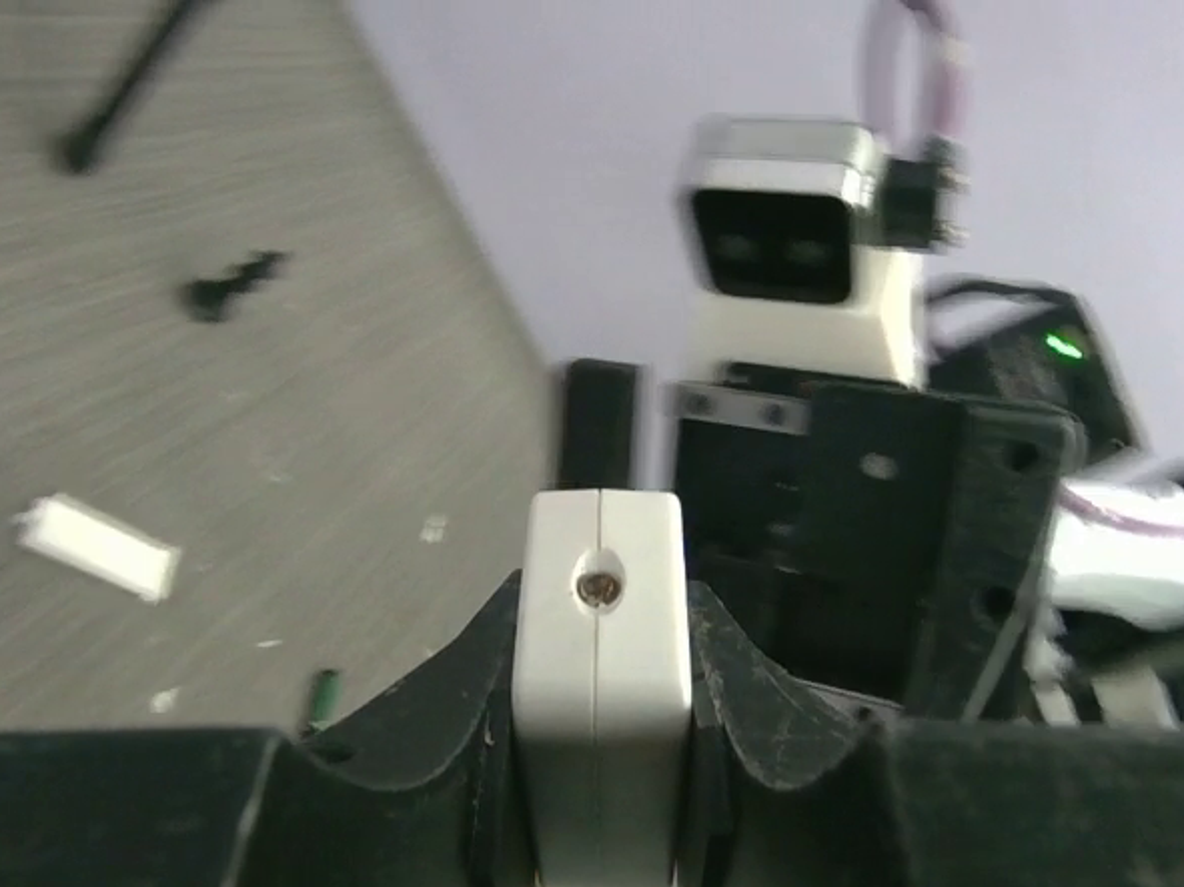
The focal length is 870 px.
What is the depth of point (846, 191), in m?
0.185
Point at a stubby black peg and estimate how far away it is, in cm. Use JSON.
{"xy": [209, 295], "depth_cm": 46.9}
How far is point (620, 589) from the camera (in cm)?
10.3
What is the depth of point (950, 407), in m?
0.200
